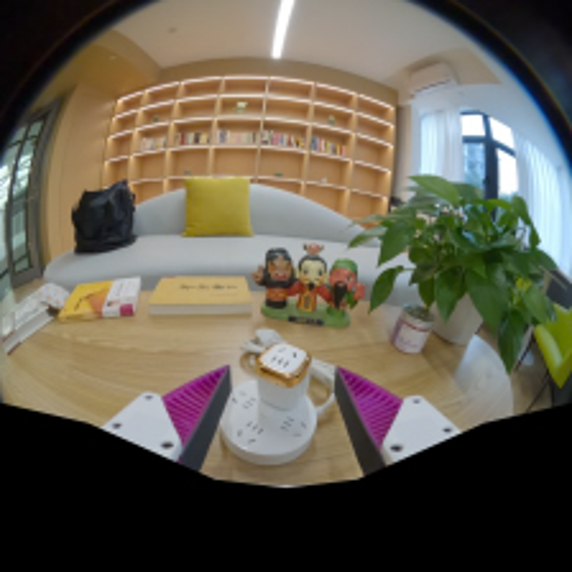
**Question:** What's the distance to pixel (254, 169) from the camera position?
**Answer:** Roughly 96.5 inches from the viewpoint.

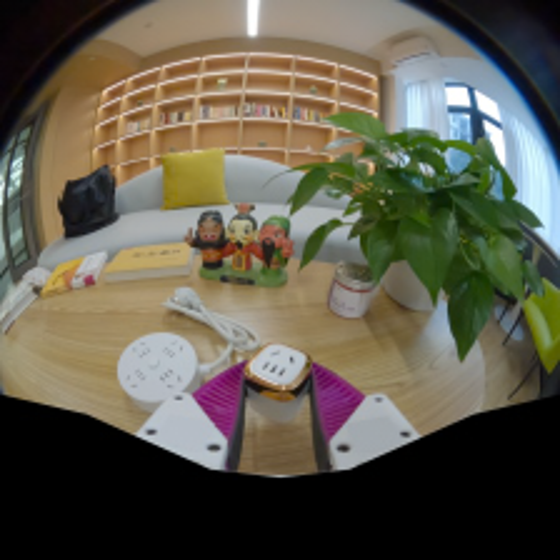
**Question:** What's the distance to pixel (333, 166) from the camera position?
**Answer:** Roughly 10.8 inches from the viewpoint.

